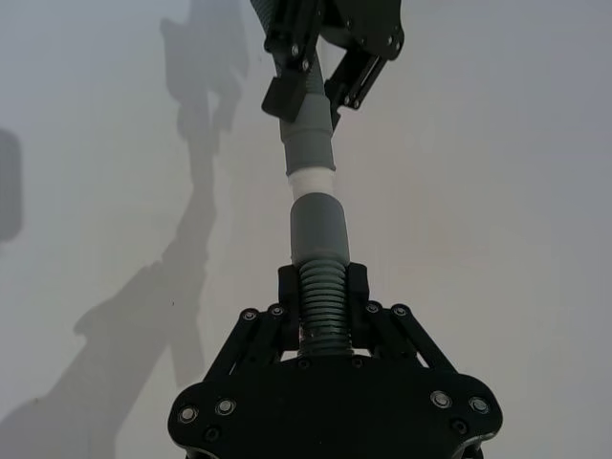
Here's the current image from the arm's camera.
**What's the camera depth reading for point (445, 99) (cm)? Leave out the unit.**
49.8

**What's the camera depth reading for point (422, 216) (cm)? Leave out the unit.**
47.8

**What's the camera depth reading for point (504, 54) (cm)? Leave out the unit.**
50.5

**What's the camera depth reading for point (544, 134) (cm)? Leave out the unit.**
47.4

